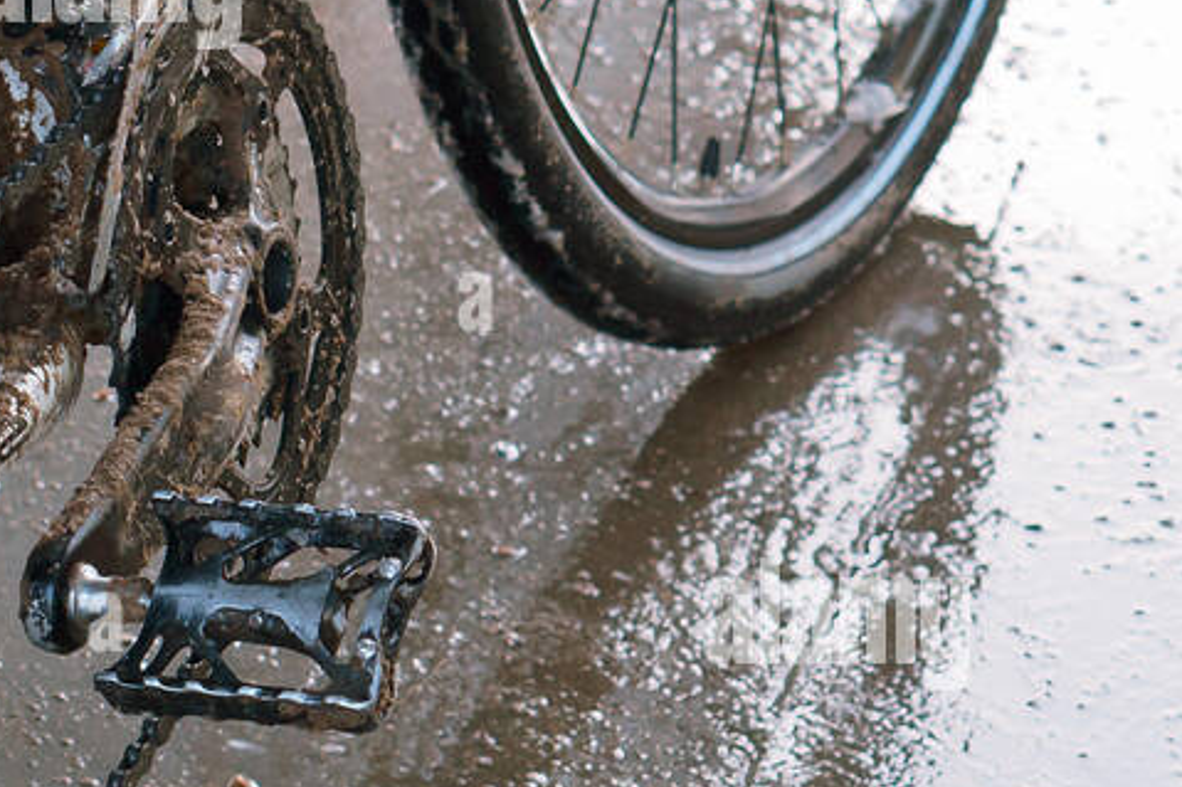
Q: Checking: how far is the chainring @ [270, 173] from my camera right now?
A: Looks like 1.739 meters.
